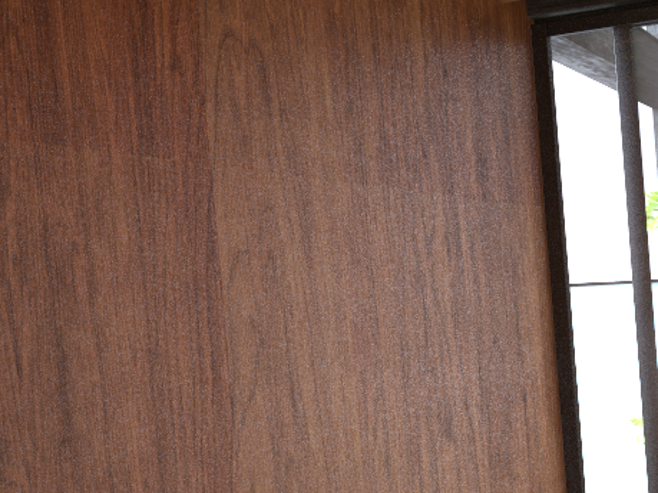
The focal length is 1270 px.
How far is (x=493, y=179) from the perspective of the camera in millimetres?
3229

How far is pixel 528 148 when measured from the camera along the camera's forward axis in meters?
3.49

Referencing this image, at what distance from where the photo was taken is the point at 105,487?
1782mm

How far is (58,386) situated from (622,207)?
2125 millimetres

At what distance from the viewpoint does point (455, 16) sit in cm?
309

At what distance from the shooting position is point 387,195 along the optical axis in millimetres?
2667

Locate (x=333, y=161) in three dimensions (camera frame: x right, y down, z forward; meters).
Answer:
(0.01, -0.16, 2.47)

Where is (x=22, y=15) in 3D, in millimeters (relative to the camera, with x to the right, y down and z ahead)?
(-391, -296, 1748)

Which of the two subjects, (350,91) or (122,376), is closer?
(122,376)

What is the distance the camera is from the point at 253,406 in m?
2.13

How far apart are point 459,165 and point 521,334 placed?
1.77ft

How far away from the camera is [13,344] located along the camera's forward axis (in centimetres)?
166

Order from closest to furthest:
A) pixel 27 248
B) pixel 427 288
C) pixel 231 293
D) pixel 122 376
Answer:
pixel 27 248, pixel 122 376, pixel 231 293, pixel 427 288

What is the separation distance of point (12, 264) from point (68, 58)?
1.03 ft

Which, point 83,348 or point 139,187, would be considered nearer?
point 83,348

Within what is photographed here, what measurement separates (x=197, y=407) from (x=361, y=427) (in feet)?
1.81

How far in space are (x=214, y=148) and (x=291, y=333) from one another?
364 mm

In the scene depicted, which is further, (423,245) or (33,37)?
(423,245)

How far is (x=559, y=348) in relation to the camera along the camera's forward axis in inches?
139

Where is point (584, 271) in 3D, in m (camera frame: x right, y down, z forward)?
(0.71, 0.07, 3.53)

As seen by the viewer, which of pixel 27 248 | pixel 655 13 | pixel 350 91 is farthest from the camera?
pixel 655 13

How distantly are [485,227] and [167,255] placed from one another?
1.34 meters

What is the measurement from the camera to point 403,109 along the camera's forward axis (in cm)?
278
